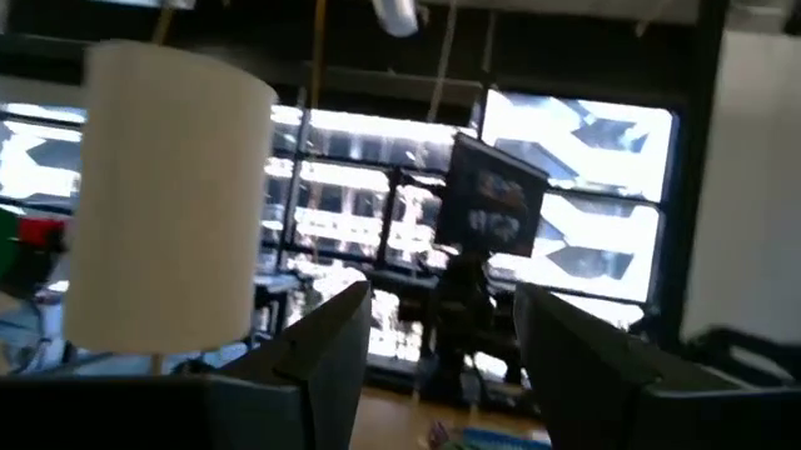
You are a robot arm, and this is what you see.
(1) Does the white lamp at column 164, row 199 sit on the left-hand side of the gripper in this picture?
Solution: yes
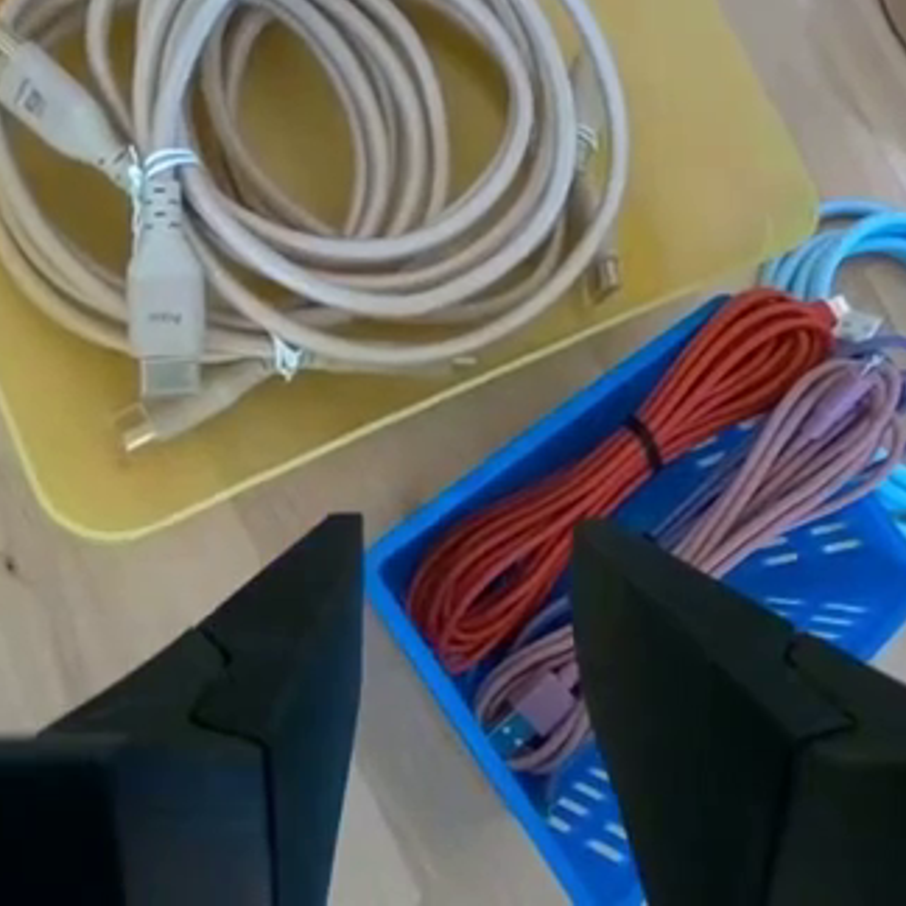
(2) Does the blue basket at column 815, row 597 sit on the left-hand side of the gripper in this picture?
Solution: no
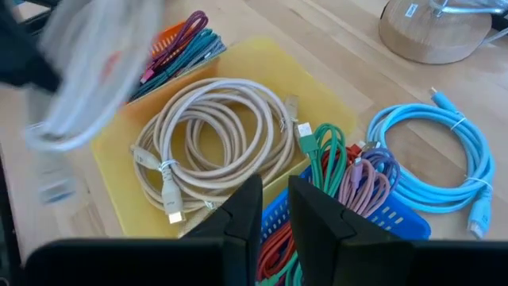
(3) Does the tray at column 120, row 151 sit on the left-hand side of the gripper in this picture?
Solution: yes
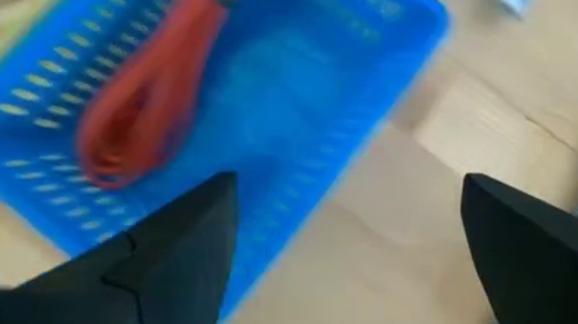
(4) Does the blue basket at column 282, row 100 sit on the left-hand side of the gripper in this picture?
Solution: yes
